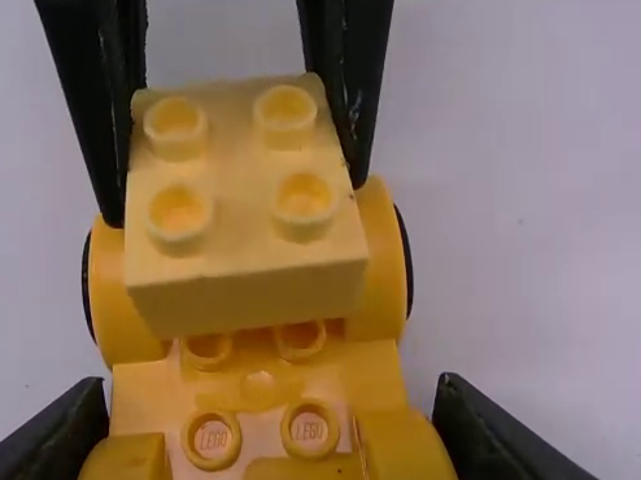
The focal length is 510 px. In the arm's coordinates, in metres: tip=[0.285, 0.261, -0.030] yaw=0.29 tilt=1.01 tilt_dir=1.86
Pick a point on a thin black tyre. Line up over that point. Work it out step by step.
Thin black tyre: pixel (408, 258)
Going straight down, the gripper lands at: (273, 405)
Gap right in the image ≈ 0.026 m
Gap up in the image ≈ 0.024 m
Image right, in the arm's axes = (cos(yaw), sin(yaw)) = (cos(0.29), sin(0.29)) = (0.958, 0.286)
Image up, in the arm's axes = (-sin(yaw), cos(yaw)) = (-0.286, 0.958)
Move = gap right * image right + gap up * image up = 0.026 * (0.958, 0.286) + 0.024 * (-0.286, 0.958) = (0.018, 0.030) m
Goal = tip + move = (0.285, 0.261) + (0.018, 0.030) = (0.303, 0.291) m
Length of the move = sqrt(0.018^2 + 0.030^2) = 0.035 m
Lined up to begin with (within 0.02 m)? 0.035 >= 0.02, so no
